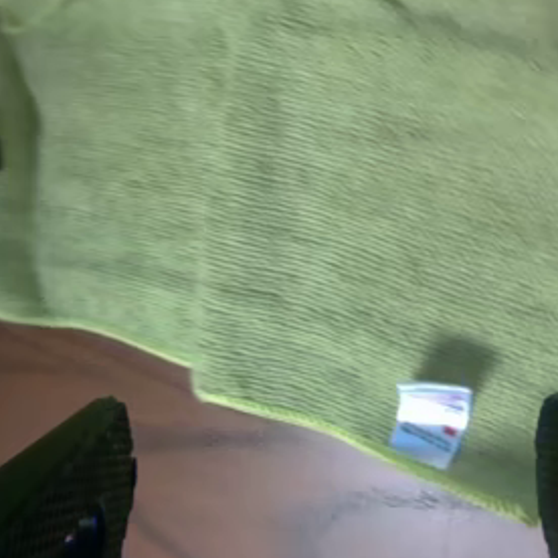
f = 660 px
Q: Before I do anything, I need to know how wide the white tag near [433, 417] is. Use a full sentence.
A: The white tag near [433, 417] is roughly 2.2 cm across.
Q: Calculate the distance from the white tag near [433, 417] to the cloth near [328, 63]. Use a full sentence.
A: The 3D distance between the white tag near [433, 417] and the cloth near [328, 63] comes to 11.8 cm.
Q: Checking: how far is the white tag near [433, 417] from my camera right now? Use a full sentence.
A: The distance between the lens and the white tag near [433, 417] is 20.7 cm.
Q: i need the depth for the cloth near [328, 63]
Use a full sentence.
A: The depth of the cloth near [328, 63] is 21.3 cm.
